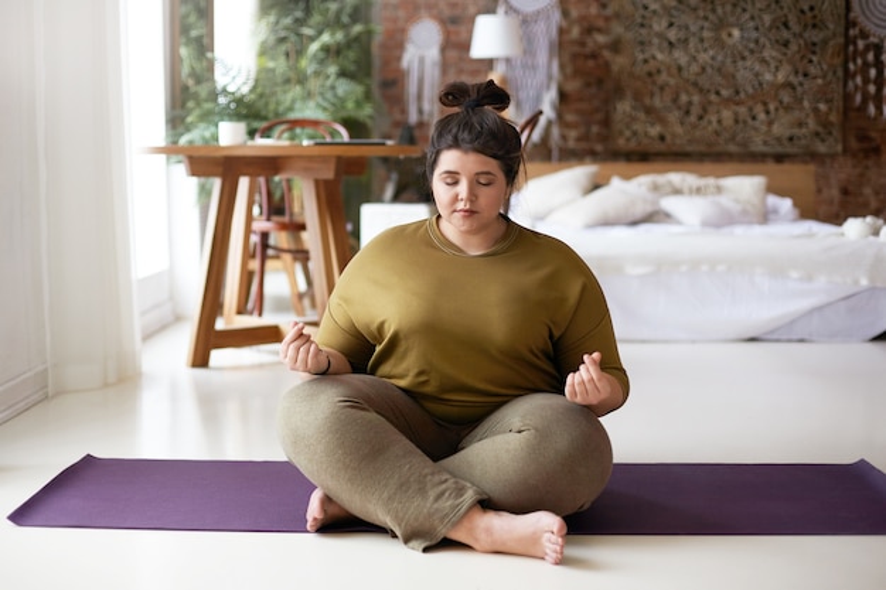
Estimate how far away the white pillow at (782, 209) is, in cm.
632.6
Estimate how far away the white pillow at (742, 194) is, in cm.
616.8
